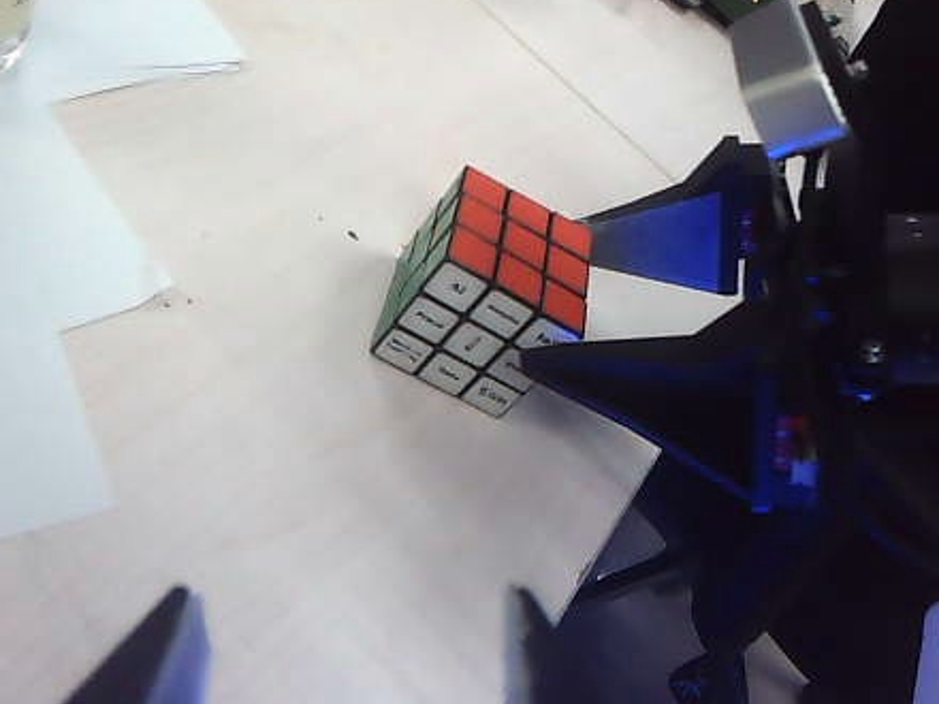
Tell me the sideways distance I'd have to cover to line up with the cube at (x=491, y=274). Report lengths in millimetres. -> 23 millimetres to the right
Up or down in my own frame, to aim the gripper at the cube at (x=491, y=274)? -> down
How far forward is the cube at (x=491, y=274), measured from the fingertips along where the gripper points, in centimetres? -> 21.0 centimetres
